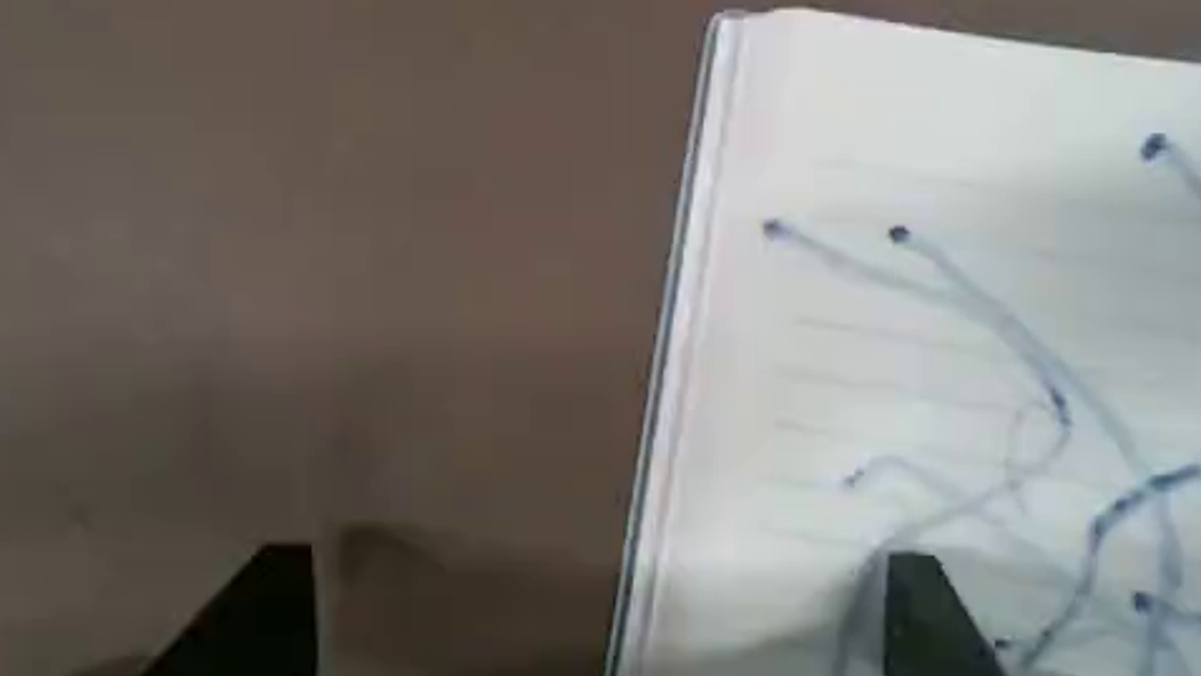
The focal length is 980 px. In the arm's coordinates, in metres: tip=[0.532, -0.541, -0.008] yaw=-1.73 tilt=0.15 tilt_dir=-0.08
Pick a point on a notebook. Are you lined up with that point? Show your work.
Notebook: pixel (1091, 327)
Where the gripper would land: (606, 563)
Offset right in the image: about 0.072 m
Offset up in the image: about 0.039 m
Image right, in the arm's axes = (cos(yaw), sin(yaw)) = (cos(-1.73), sin(-1.73)) = (-0.159, -0.987)
Image up, in the arm's axes = (-sin(yaw), cos(yaw)) = (0.987, -0.159)
Move = offset right * image right + offset up * image up = 0.072 * (-0.159, -0.987) + 0.039 * (0.987, -0.159) = (0.027, -0.077) m
New position = tip + move = (0.532, -0.541) + (0.027, -0.077) = (0.559, -0.618) m
Length of the move = sqrt(0.027^2 + (-0.077)^2) = 0.082 m
Lined up (within 0.02 m)? 0.082 >= 0.02, so no
